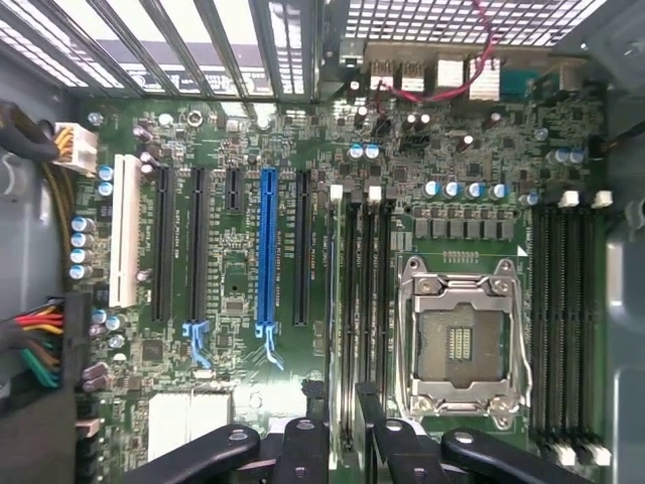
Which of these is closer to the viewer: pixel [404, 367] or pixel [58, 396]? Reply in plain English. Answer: Of pixel [58, 396] and pixel [404, 367], the one nearer the lens is pixel [58, 396].
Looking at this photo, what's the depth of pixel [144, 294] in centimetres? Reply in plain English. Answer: Looking through the camera, pixel [144, 294] is about 24 cm away.
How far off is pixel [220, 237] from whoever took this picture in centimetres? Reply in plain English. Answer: From the viewpoint of this photo, pixel [220, 237] is 24 cm away.
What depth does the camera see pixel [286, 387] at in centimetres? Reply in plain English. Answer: The camera sees pixel [286, 387] at a depth of 24 cm.
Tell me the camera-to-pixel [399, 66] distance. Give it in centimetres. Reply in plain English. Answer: The range from the camera to pixel [399, 66] is 23 cm.
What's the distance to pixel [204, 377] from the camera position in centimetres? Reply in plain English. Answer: The distance from the camera to pixel [204, 377] is 24 cm.
